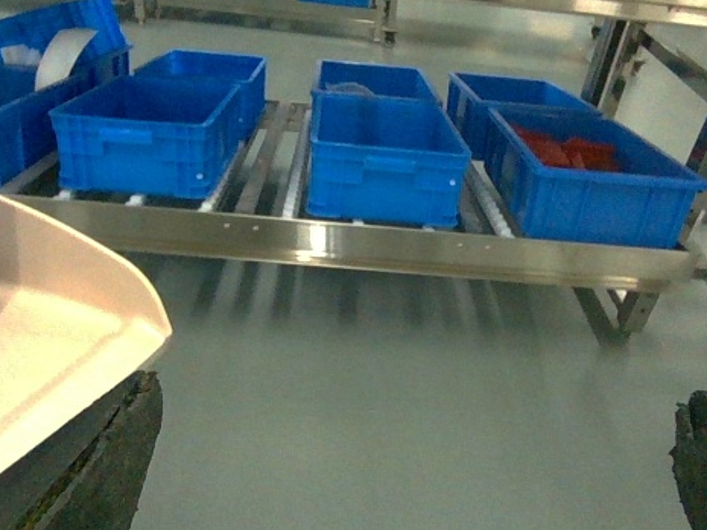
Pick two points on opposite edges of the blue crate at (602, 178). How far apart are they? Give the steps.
True size: about 52.1 cm
Endpoints: (486, 169), (706, 187)
Apparent size = sqrt((706 - 486)^2 + (187 - 169)^2) = 221 px
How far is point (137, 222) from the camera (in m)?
1.263
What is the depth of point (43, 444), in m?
0.076
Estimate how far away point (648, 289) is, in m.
1.329
